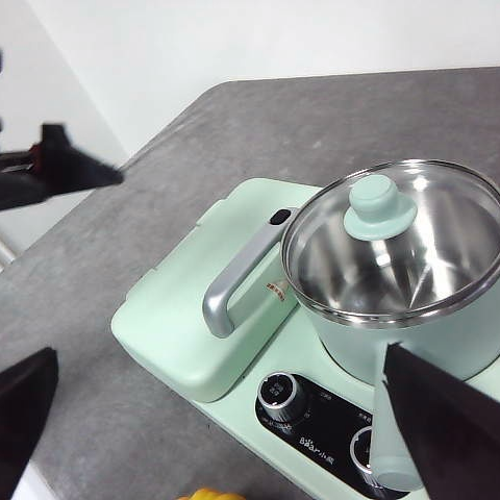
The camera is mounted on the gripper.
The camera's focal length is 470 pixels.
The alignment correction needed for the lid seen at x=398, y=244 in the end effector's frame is 4.7 inches right and 1.6 inches down.
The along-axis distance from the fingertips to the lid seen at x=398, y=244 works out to 7.5 inches.
